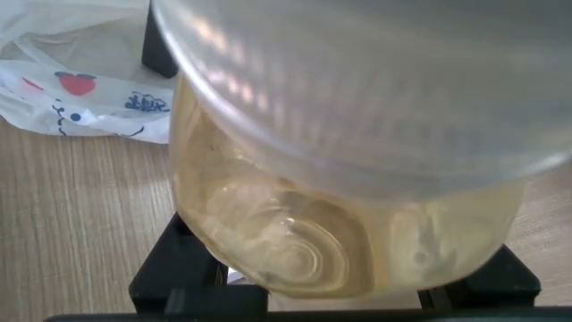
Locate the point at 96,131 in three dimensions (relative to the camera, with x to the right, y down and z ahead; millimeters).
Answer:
(-161, -24, 250)

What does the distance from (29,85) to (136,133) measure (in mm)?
70

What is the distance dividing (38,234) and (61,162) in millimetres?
60

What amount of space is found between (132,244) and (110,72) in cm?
17.9

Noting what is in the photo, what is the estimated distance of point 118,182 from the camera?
0.248 metres

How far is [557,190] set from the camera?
354 mm

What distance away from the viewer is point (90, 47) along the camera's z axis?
297 mm

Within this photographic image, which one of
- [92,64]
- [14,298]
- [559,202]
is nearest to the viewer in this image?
[14,298]

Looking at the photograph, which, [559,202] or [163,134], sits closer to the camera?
[163,134]

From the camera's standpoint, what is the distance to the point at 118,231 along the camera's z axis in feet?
0.753

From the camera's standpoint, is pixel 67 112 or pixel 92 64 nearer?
pixel 67 112

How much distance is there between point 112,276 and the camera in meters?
0.212

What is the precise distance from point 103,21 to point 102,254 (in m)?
0.249

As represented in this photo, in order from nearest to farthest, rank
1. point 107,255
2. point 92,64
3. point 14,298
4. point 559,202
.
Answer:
1. point 14,298
2. point 107,255
3. point 92,64
4. point 559,202

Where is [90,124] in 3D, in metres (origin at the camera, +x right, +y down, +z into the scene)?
(-0.141, -0.026, 0.211)

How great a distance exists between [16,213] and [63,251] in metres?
0.042

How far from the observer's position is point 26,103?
0.699 feet

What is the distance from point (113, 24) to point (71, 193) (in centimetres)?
20.1

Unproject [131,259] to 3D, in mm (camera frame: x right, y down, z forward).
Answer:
(-117, 77, 224)

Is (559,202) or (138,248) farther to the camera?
(559,202)

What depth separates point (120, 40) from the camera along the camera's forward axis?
321mm

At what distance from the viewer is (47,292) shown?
190 millimetres

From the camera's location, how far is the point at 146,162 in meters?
0.270
